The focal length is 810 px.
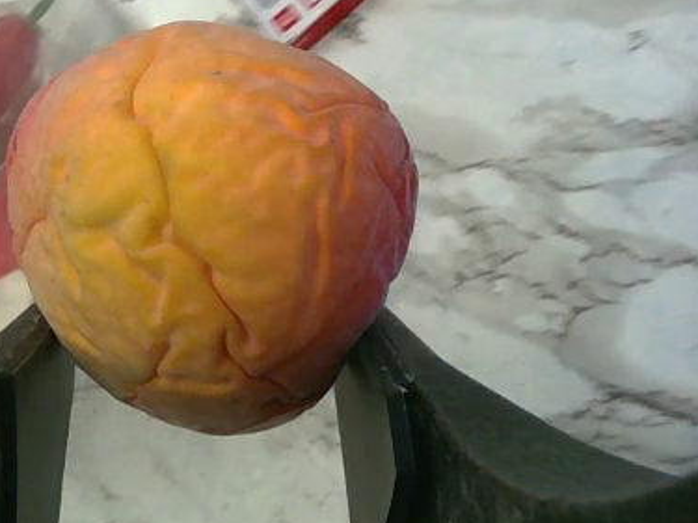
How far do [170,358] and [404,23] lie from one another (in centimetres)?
25.5

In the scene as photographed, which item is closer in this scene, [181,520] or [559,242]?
[559,242]

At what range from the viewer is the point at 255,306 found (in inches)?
3.88

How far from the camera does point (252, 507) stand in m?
0.314

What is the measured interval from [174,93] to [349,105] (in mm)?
24

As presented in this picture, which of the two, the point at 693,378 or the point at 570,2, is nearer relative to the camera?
the point at 693,378

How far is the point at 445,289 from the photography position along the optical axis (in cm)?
30.5

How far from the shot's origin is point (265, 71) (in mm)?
103

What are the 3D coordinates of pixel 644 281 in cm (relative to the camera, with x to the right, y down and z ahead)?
(9.8, 0.6, 28.4)

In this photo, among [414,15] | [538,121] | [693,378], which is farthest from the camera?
[414,15]

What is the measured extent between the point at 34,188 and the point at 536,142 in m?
0.232

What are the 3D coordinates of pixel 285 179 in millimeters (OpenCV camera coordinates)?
(-8, -10, 97)

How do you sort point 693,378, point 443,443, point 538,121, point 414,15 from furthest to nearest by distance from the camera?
point 414,15 > point 538,121 > point 693,378 > point 443,443

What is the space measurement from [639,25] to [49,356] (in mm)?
256

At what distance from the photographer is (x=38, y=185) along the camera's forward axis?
9.9 cm

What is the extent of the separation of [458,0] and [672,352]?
152mm

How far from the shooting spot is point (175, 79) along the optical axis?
0.099m

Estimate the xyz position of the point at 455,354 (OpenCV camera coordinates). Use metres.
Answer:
(0.037, 0.033, 0.300)

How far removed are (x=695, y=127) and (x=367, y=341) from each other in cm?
21.2

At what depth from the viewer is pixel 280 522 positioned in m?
0.310

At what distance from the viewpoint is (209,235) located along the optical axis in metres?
0.095

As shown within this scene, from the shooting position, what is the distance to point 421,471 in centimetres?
7.8
